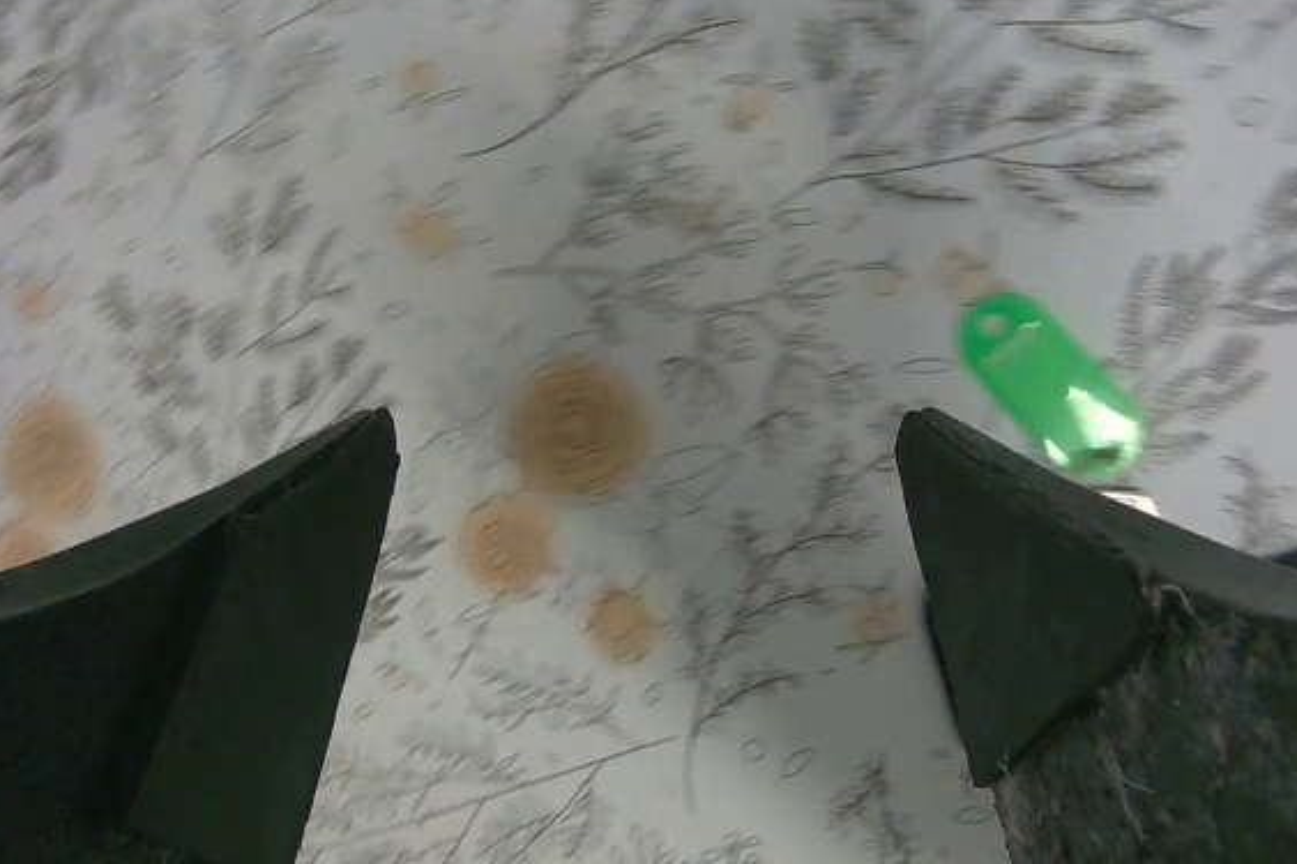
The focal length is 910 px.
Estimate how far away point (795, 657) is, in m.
0.234
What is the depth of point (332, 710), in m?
0.123
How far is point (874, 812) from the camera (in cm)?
23.3
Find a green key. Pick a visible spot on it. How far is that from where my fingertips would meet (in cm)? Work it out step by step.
Where the fingertips would meet: at (648, 434), depth ~ 14.9 cm
Green key: at (1049, 383), depth ~ 21.1 cm
Forward = object depth - fingertip depth = 21.1 - 14.9 = 6.2 cm
Right of the fingertips ~ 9.4 cm
Down from the fingertips ~ -0.4 cm
Distance = sqrt(forward**2 + right**2 + down**2) = sqrt(6.2**2 + 9.4**2 + (-0.4)**2) = 11.3 cm
